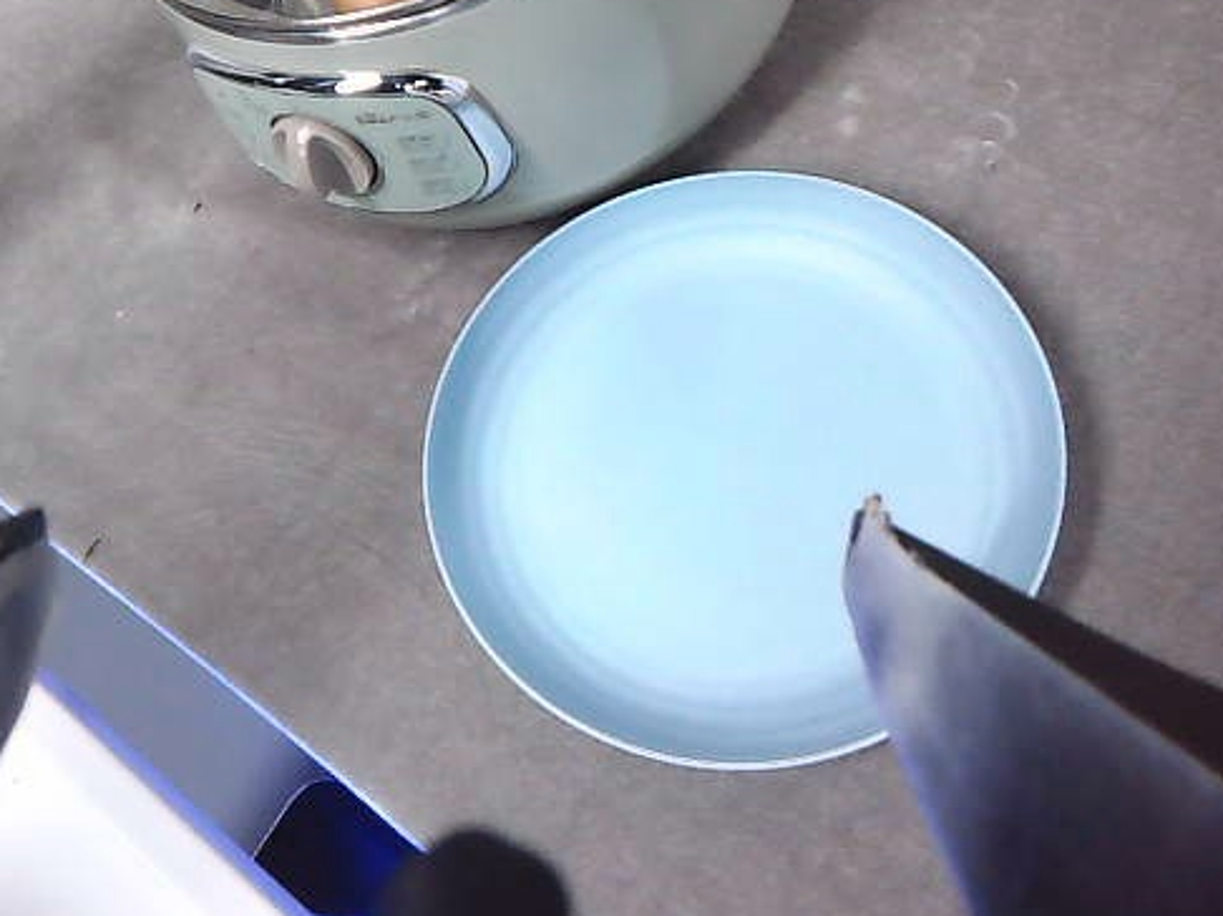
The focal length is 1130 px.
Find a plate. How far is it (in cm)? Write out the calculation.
Location: (728, 356)
Edges: (514, 679), (961, 247)
Size in pixels = √((961 − 514)² + (679 − 247)²) = 622 px
Actual size ≈ 19.9 cm
Distance = focal length × actual size / size in pixels = 1130 × 19.9 / 622 = 36.2 cm
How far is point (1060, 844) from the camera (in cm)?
9.5
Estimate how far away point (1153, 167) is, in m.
0.38
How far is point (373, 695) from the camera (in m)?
0.39
